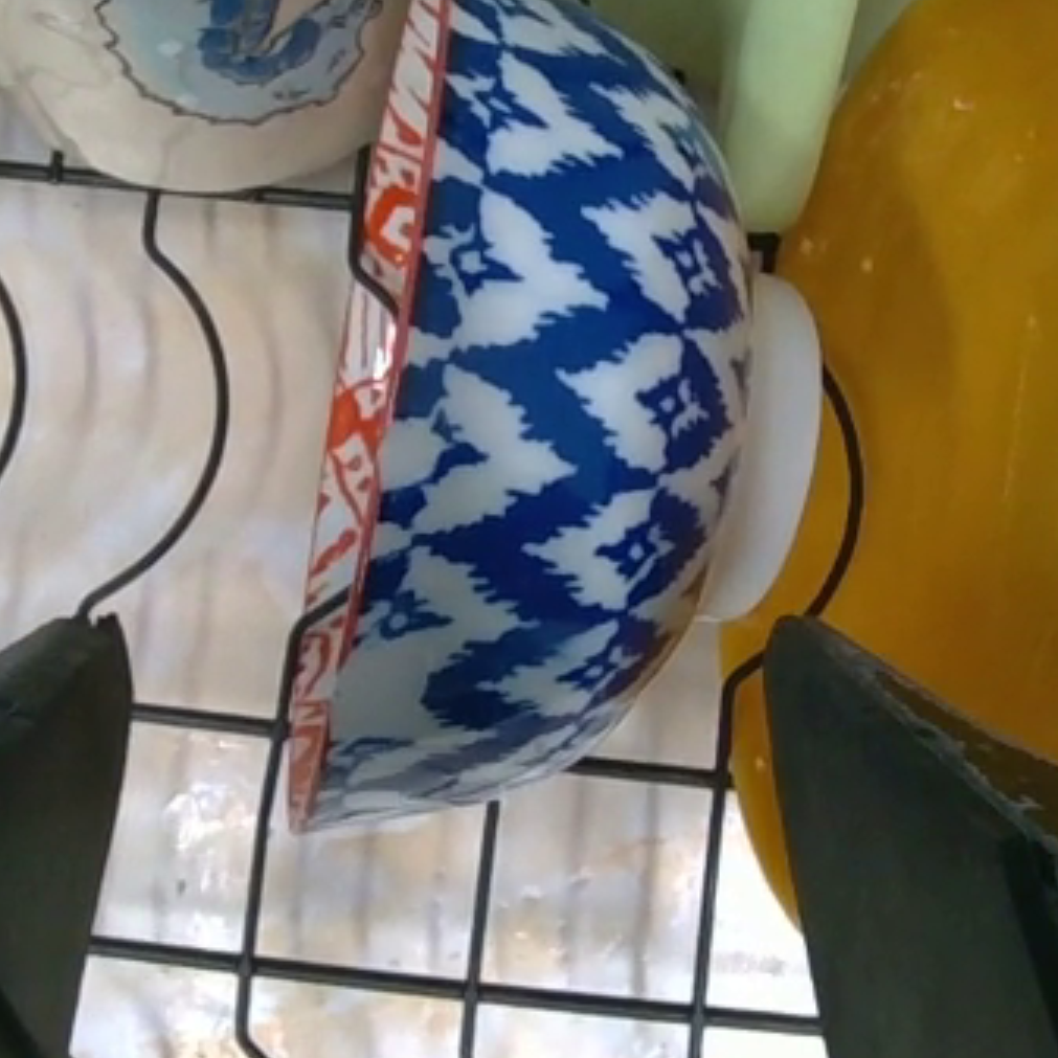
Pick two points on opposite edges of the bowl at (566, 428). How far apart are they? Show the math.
Real span ≈ 8.5 cm
Edges: (515, 787), (630, 43)
Span in pixels = √((630 − 515)² + (787 − 43)²) = 753 px
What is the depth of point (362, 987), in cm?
23.0
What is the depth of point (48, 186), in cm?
25.8
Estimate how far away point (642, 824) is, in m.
0.237
